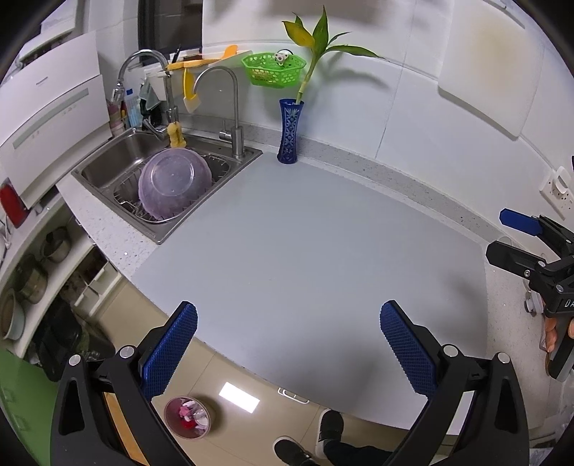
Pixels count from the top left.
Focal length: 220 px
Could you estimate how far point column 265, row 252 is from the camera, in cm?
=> 39.2 centimetres
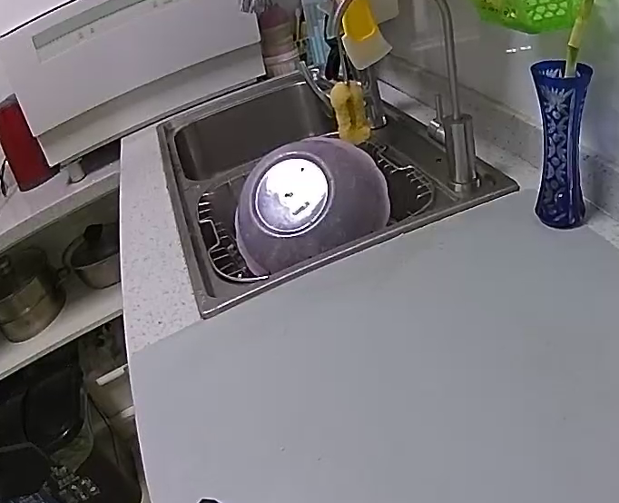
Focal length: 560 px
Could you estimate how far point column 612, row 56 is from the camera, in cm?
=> 47.9 centimetres
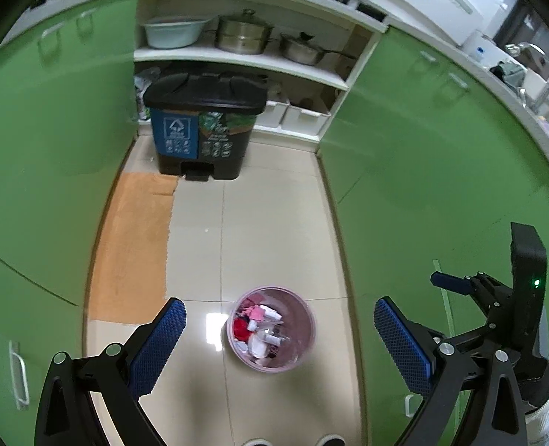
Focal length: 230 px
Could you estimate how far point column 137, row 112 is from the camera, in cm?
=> 83.5 centimetres
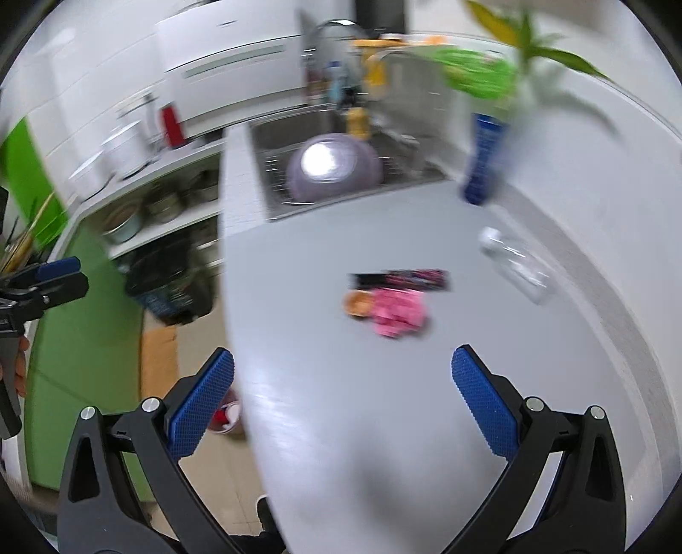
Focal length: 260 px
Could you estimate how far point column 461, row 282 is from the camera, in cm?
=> 34.5 centimetres
